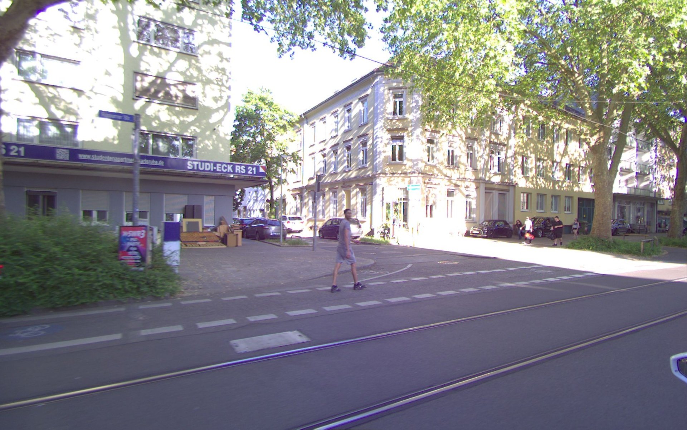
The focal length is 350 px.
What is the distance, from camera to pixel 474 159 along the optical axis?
30.9m

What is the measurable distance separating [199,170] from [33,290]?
1251 centimetres

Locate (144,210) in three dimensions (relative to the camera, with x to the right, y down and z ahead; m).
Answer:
(-10.24, -0.34, 17.88)

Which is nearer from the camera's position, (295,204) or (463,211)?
(463,211)

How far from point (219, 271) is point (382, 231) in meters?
13.8

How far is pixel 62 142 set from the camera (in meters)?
16.6

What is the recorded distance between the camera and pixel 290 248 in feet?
54.6

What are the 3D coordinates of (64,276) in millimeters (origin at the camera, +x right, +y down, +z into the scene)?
(-4945, 995, 6177)

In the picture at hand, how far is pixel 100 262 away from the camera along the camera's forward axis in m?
6.79

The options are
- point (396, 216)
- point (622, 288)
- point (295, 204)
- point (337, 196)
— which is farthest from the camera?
point (295, 204)

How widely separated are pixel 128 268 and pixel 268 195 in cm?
4295

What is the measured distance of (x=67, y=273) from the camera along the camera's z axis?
6.21 m

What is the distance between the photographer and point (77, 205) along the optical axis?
1646 centimetres

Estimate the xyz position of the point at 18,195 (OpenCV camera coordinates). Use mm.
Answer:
(-14246, -922, 15314)

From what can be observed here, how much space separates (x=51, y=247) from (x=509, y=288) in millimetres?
9482

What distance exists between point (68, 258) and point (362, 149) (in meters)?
25.2

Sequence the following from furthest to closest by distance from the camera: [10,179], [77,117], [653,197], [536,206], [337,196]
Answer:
[653,197] → [536,206] → [337,196] → [77,117] → [10,179]

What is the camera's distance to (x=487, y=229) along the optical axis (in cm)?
2801

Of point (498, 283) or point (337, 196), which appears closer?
point (498, 283)

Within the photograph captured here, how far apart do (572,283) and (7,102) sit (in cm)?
2217

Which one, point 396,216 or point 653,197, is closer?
point 396,216

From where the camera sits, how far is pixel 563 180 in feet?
125

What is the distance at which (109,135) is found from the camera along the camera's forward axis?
56.3ft
